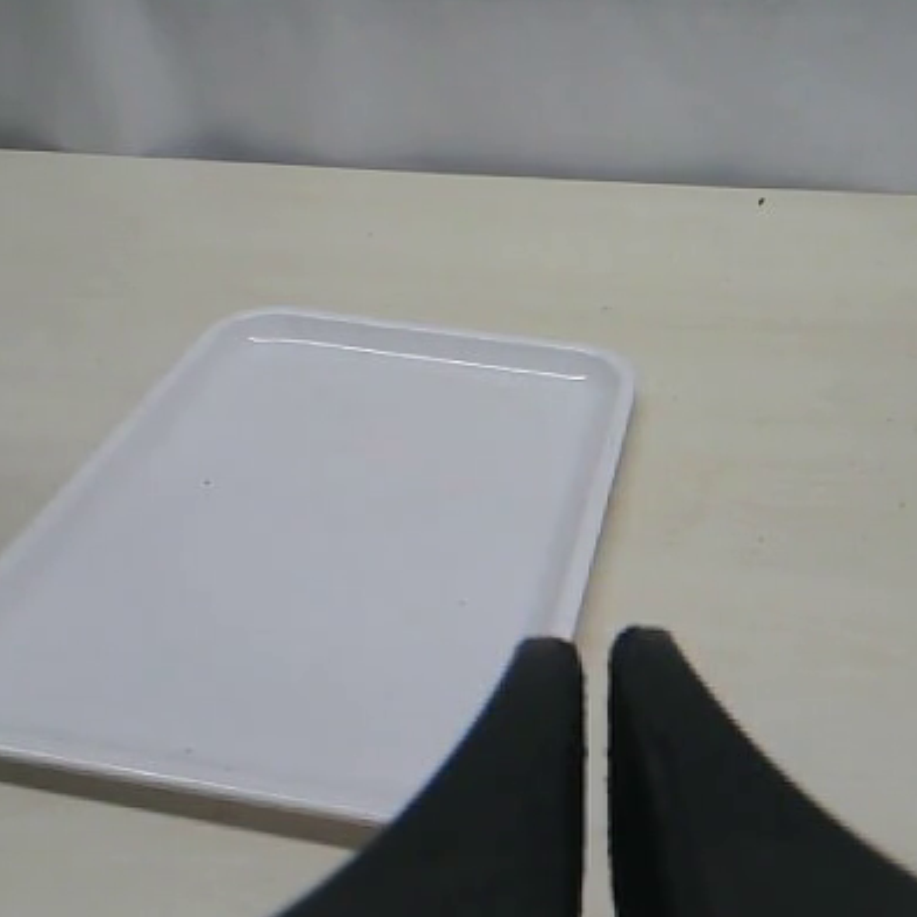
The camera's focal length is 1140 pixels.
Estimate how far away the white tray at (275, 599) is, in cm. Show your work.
Real size ≈ 19.6 cm
Edges: (44, 509), (578, 603)
Size in the image = sqrt((578 - 44)^2 + (603 - 509)^2) = 542 px
Depth = focal length * real size / size in the image = 1140 * 19.6 / 542 = 41.2 cm
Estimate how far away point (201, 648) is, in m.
0.374
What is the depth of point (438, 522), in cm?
42.8
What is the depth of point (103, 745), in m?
0.342
